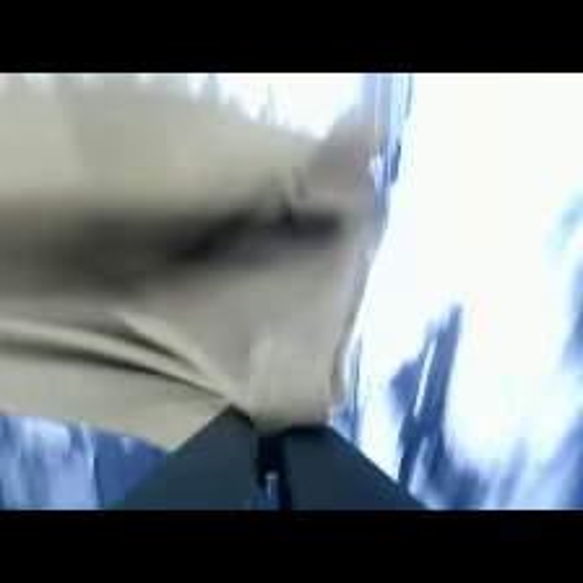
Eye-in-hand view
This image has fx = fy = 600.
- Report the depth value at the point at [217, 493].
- 99 mm
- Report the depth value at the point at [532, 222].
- 313 mm
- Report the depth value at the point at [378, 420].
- 367 mm
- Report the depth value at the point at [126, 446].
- 429 mm
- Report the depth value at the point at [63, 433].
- 445 mm
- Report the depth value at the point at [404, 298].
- 348 mm
